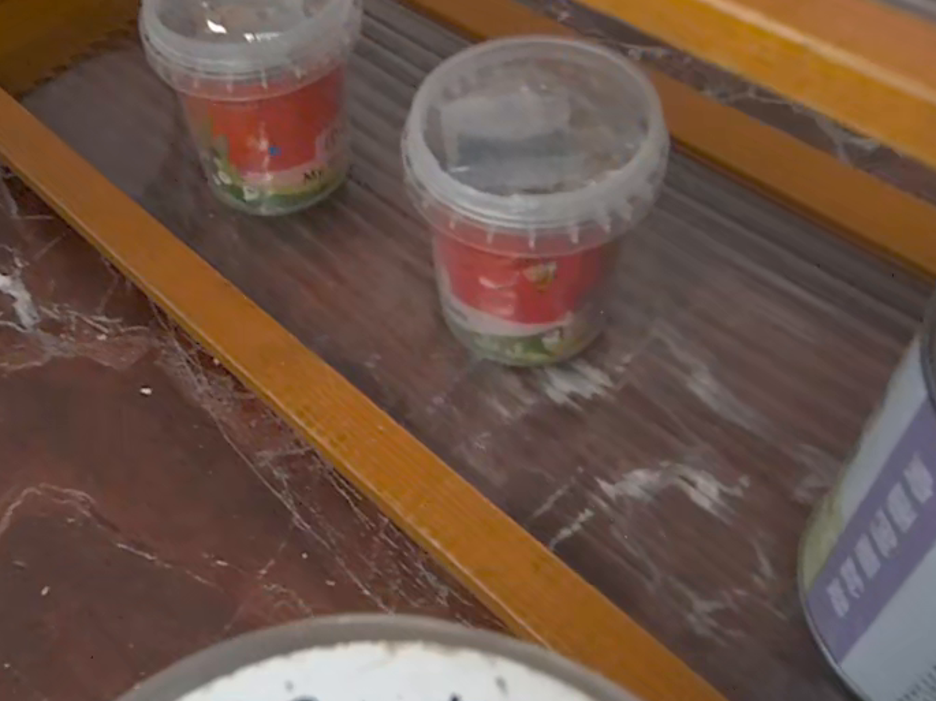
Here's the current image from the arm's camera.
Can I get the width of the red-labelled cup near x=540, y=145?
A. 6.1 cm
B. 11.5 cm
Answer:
A. 6.1 cm
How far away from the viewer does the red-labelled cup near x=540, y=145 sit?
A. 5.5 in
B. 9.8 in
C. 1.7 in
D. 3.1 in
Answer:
B. 9.8 in
